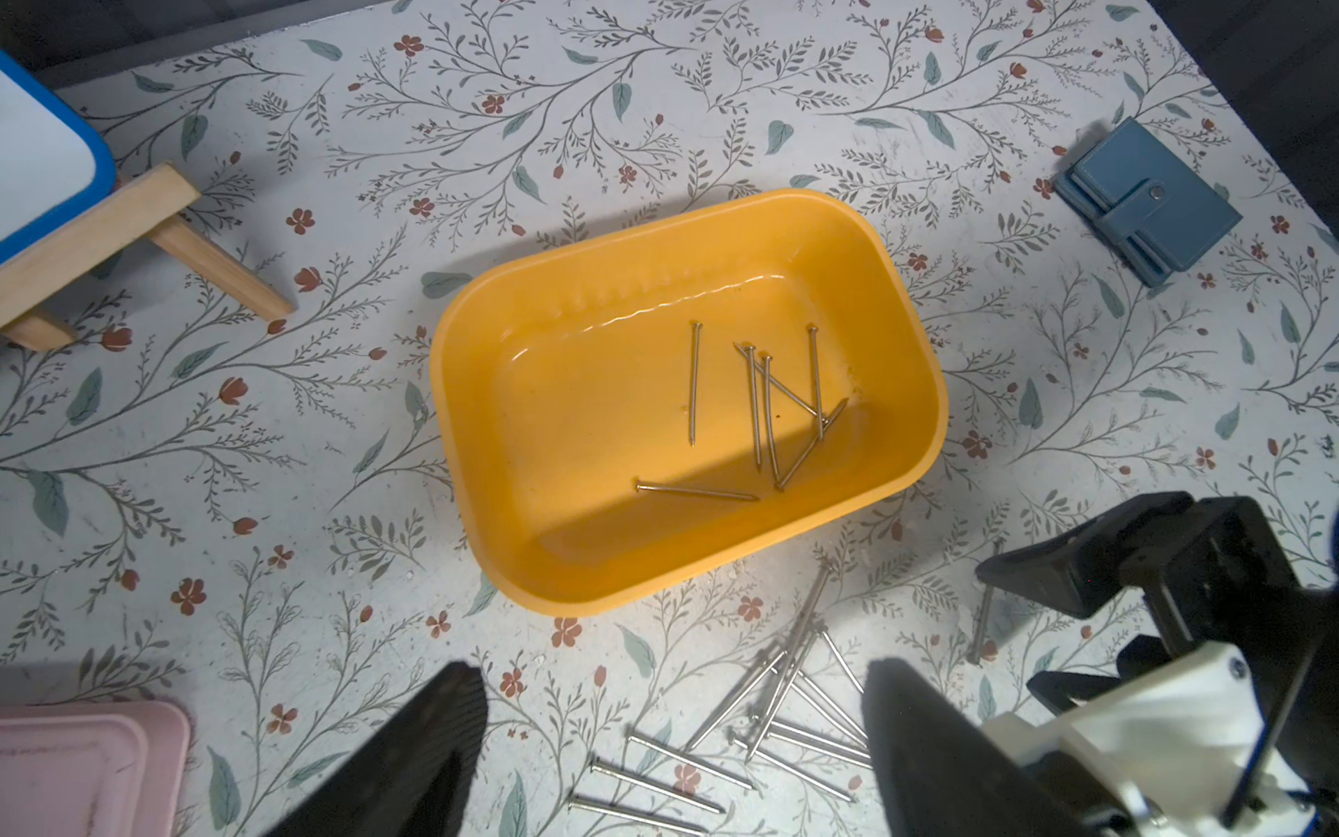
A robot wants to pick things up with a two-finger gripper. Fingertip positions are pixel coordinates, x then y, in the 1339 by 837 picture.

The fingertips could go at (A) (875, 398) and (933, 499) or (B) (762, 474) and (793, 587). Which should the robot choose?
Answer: B

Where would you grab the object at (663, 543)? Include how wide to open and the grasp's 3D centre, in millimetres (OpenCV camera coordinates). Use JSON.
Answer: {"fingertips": [[725, 492], [754, 571]], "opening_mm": 40, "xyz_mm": [37, 55, 242]}

